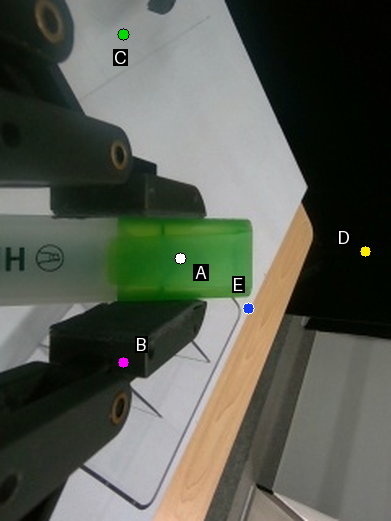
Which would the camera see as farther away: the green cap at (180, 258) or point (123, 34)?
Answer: point (123, 34)
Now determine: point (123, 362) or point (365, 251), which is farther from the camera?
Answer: point (365, 251)
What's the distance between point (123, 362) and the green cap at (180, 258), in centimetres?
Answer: approximately 3.1 centimetres
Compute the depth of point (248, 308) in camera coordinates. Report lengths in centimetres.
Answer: approximately 44.1 centimetres
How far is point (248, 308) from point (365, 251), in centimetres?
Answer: approximately 110.2 centimetres
